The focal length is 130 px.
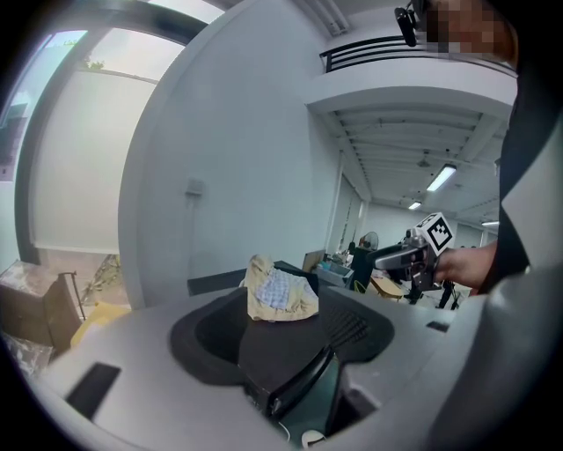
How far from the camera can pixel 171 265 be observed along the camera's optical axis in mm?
599

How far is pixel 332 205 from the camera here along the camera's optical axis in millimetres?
2092

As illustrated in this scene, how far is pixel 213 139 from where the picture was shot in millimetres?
637

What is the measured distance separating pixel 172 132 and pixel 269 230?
0.938 metres

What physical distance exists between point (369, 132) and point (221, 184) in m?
2.243

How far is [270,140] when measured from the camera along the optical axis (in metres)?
0.930

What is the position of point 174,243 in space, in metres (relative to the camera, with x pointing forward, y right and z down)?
(0.604, -0.581, 0.103)

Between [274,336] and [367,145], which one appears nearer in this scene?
[274,336]

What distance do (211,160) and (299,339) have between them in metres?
0.900

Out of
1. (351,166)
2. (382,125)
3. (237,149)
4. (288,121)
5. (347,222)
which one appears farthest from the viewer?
(347,222)

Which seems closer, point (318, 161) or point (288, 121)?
point (288, 121)

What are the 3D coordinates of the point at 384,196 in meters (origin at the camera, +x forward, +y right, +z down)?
(4.030, 3.726, -1.002)

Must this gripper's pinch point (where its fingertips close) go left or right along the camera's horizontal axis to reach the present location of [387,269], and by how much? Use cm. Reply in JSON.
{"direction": "right", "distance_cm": 21.5}

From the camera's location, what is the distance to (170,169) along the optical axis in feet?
1.705

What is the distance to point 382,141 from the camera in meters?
1.649

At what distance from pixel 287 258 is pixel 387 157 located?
269.9cm

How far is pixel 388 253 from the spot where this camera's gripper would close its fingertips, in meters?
0.307

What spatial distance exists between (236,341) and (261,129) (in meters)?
1.105

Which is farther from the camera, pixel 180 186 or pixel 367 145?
pixel 367 145

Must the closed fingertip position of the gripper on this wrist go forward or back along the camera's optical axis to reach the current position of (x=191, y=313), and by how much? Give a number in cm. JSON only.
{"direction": "back", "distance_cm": 6.3}

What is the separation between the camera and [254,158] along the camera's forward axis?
86.8 cm

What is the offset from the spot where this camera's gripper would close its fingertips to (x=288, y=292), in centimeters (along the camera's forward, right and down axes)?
(34.6, 1.9, 19.8)

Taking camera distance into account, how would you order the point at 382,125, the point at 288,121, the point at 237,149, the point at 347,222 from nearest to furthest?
the point at 237,149, the point at 288,121, the point at 382,125, the point at 347,222

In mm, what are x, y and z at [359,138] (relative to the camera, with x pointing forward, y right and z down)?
(1821, 1313, -1451)

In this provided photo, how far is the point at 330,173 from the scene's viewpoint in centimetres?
181.8

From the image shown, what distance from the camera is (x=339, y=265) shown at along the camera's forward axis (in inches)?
77.99

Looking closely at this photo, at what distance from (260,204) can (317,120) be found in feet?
4.256
